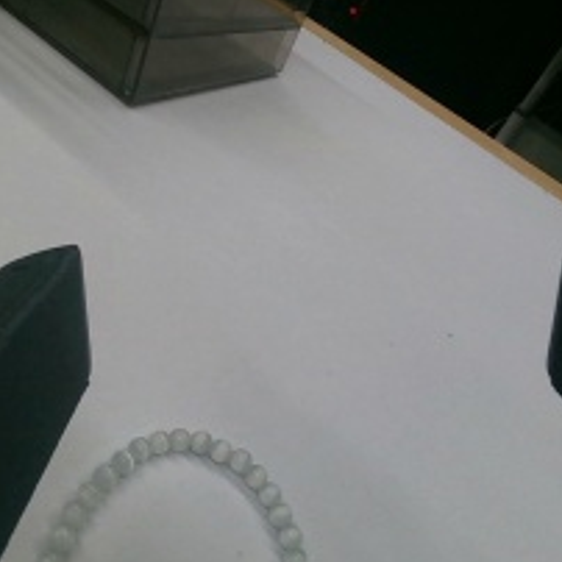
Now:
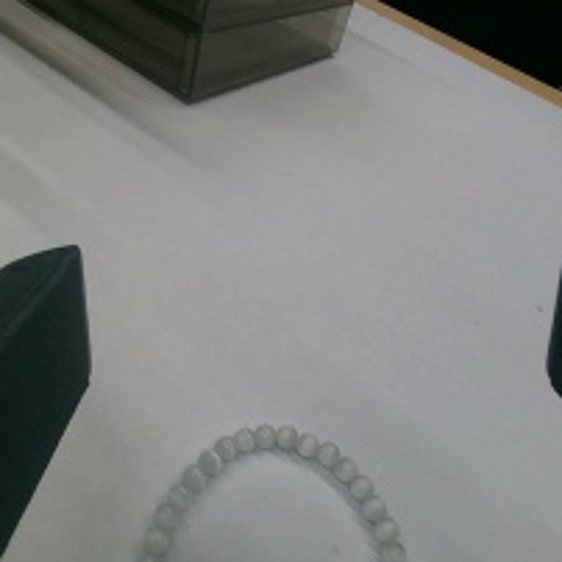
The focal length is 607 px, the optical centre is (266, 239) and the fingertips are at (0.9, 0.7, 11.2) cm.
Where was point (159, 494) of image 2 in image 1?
[68, 491]
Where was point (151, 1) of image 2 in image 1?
[102, 0]
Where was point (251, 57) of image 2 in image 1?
[197, 67]
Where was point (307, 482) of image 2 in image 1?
[217, 487]
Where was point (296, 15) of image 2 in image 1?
[245, 32]
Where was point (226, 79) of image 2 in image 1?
[170, 86]
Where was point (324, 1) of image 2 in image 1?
[273, 22]
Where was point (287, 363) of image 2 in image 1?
[207, 369]
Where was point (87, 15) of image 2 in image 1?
[34, 5]
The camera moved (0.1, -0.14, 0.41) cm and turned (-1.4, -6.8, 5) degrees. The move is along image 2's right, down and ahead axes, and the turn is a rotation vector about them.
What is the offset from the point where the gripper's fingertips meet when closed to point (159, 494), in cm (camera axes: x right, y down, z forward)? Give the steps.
Match in image 1: (68, 491)
Lens distortion: small, but the shift is too small to rely on once the turn is undone
Estimated depth: about 14.0 cm
Right of the camera = (x - centre x) * depth / focal length = (159 - 266) * 14.0 / 607 = -2.5 cm
Down from the camera = (y - centre y) * depth / focal length = (494 - 239) * 14.0 / 607 = 5.9 cm
From the fingertips = (right, down, depth) - fingertips = (-2.5, 5.9, 14.0) - (0.9, 0.7, 11.2) = (-3.4, 5.2, 2.8) cm
Between the fingers? no
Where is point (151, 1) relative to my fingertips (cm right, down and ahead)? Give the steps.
Match in image 1: (102, 0)
Lens distortion: small
Without the rotation = (102, 0) rotated by (1.4, 6.8, -5) degrees = (156, 1)
Shift in x = 156 - 151 = 5 px, too small to triangulate
Estimated depth: about 27.4 cm
Right of the camera = (x - centre x) * depth / focal length = (151 - 266) * 27.4 / 607 = -5.2 cm
Down from the camera = (y - centre y) * depth / focal length = (1 - 239) * 27.4 / 607 = -10.7 cm
From the fingertips = (right, down, depth) - fingertips = (-5.2, -10.7, 27.4) - (0.9, 0.7, 11.2) = (-6.1, -11.4, 16.2) cm
Between the fingers? no
